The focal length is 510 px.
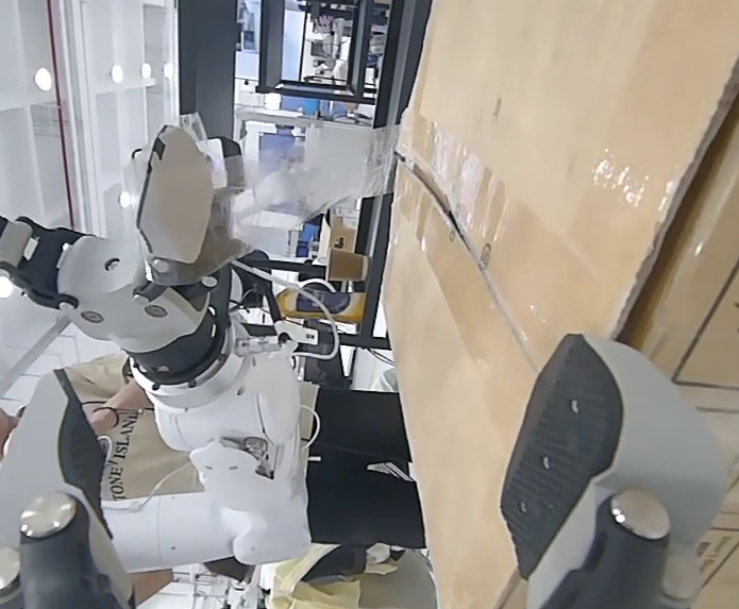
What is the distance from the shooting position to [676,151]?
0.325ft

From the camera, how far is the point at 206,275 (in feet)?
0.87

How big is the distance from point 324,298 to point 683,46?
0.88 meters

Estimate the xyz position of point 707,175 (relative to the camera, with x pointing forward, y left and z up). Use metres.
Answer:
(0.095, -0.061, 0.023)

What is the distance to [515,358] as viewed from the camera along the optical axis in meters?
0.16

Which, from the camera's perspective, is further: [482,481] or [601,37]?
[482,481]

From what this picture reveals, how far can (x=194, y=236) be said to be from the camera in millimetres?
234

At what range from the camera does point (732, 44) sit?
8.7 centimetres

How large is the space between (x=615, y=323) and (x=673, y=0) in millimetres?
67

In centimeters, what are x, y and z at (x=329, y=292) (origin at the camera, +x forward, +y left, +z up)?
(95.9, 8.5, 1.0)

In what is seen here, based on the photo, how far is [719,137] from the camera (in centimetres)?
9.2

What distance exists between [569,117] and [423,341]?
150 mm

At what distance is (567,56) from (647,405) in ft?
0.36

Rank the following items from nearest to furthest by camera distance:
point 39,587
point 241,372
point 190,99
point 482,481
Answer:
point 39,587, point 482,481, point 241,372, point 190,99

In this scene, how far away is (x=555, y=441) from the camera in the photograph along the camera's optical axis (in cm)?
9.3

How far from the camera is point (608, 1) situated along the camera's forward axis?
0.13m

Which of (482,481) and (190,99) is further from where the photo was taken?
(190,99)
